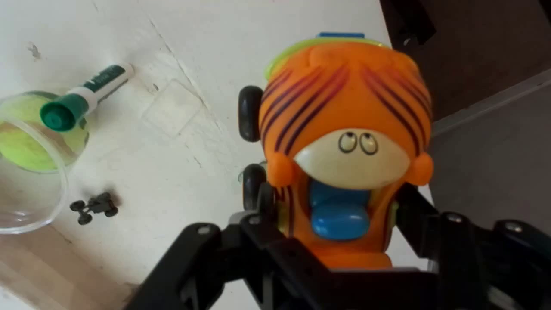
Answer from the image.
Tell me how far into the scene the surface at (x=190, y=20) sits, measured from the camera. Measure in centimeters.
26.5 cm or so.
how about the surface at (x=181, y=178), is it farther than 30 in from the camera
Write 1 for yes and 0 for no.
0
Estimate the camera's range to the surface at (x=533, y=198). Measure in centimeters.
127.7 cm, roughly.
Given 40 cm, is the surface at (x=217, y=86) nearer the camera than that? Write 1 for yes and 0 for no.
1
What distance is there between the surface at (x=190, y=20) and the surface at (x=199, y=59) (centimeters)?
Estimated: 3.2 cm.
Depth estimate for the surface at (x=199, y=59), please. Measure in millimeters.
281 mm from the camera.
